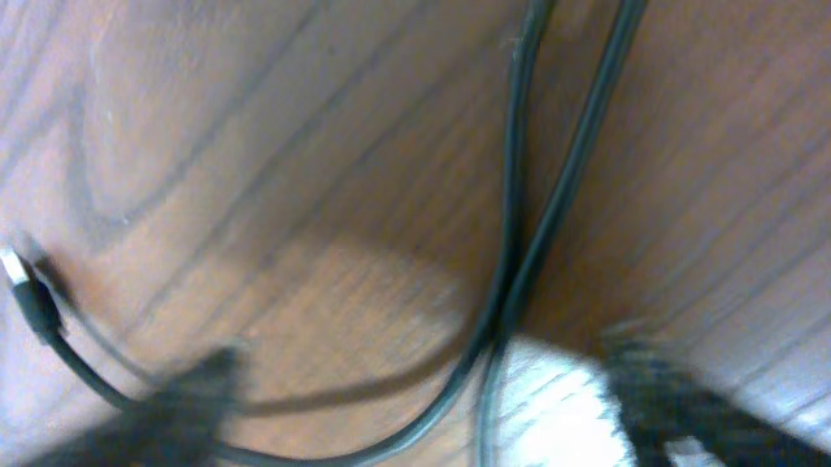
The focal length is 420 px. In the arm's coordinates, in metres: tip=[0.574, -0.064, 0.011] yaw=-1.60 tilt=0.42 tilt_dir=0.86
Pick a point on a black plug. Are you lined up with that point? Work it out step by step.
Black plug: at (30, 291)
Spot straight below the gripper: (434, 351)
Gap right in the image ≈ -0.152 m
Gap up in the image ≈ 0.002 m
Image right, in the arm's axes = (cos(yaw), sin(yaw)) = (cos(-1.60), sin(-1.60)) = (-0.029, -1.000)
Image up, in the arm's axes = (-sin(yaw), cos(yaw)) = (1.000, -0.029)
Move = gap right * image right + gap up * image up = -0.152 * (-0.029, -1.000) + 0.002 * (1.000, -0.029) = (0.006, 0.152) m
New position = tip + move = (0.574, -0.064) + (0.006, 0.152) = (0.580, 0.088) m
Distance to move = sqrt(0.006^2 + 0.152^2) = 0.152 m
Lined up (within 0.02 m)? 0.152 >= 0.02, so no
